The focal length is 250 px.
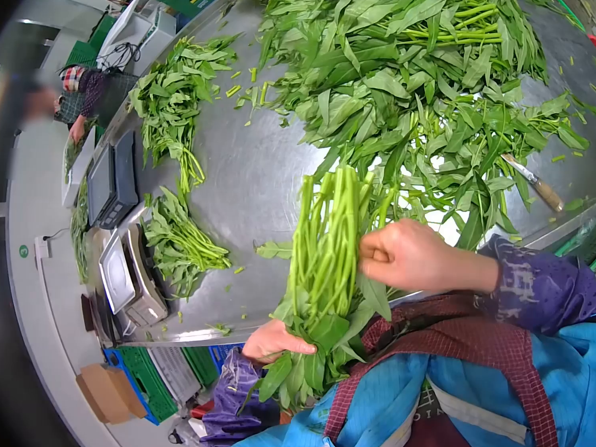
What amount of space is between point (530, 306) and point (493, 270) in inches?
2.37

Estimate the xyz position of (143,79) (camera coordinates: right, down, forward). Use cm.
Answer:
(-49.6, -44.1, 56.0)

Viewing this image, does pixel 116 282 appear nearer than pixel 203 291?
No

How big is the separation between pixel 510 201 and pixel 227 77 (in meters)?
0.738

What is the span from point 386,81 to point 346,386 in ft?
1.479

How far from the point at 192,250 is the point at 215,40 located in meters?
0.641

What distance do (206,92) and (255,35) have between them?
216mm

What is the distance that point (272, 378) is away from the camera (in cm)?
25.8

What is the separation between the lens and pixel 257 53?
537 millimetres

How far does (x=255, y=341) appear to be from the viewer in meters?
0.311

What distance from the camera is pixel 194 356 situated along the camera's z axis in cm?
145.1

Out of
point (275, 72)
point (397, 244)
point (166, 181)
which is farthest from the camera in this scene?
point (166, 181)

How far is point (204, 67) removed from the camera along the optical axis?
23.90 inches

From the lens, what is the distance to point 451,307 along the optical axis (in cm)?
29.8

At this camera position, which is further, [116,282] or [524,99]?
[116,282]

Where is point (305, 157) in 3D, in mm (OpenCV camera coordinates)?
(15, -135, 492)

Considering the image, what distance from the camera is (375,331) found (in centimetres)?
35.7

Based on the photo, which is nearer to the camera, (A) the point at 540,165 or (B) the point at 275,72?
(A) the point at 540,165

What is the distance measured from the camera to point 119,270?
69.1 cm

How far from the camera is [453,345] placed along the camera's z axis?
0.190 meters

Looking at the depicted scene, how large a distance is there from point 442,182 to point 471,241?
118mm

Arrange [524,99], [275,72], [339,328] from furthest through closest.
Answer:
[275,72]
[524,99]
[339,328]

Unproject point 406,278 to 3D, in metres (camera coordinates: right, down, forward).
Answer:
(0.098, 0.051, 0.207)
